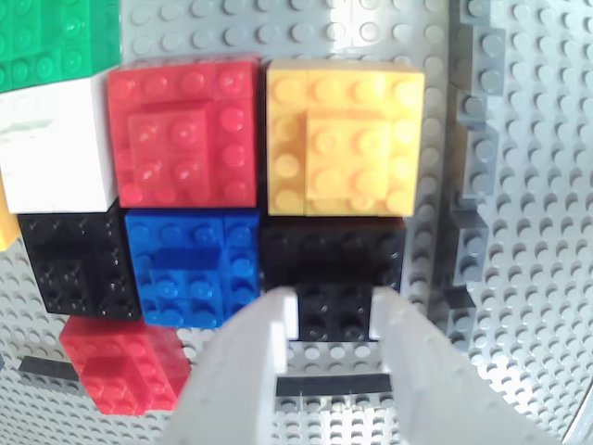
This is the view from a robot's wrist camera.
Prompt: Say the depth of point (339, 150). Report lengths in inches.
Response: 3.7

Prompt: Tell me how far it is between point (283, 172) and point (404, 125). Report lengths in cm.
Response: 2.6

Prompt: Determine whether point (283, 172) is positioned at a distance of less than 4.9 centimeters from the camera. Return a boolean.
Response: false

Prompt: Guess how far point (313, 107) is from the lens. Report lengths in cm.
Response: 9.6

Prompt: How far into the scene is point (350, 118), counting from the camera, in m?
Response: 0.093

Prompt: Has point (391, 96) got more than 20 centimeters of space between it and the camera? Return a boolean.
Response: false

